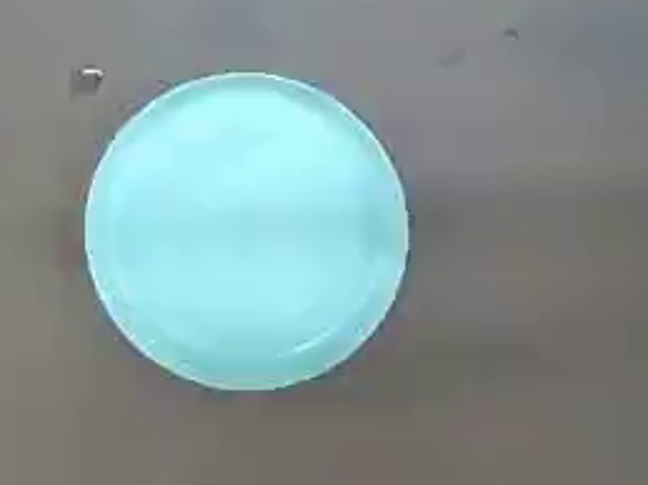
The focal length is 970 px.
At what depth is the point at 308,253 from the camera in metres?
0.57

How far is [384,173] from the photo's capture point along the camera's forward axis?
21.74 inches

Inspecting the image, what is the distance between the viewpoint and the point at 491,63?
55.8 centimetres

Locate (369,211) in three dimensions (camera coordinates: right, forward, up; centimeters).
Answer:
(2.6, 56.3, 1.8)

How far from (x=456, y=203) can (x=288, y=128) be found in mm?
107

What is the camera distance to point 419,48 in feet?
1.82

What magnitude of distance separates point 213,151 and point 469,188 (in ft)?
0.49

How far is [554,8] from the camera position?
55.3cm

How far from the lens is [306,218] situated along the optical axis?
56.7 cm

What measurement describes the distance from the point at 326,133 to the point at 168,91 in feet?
0.31

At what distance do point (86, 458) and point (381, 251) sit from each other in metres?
0.23

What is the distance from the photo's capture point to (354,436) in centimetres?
59.7

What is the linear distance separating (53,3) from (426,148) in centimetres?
22.6

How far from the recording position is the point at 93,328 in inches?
22.82

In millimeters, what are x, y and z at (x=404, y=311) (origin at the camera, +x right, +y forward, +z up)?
(48, 583, -42)

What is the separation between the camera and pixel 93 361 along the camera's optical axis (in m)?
0.58

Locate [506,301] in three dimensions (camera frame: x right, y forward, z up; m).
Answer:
(0.109, 0.583, -0.036)

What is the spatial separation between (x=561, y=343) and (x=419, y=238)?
4.33 inches
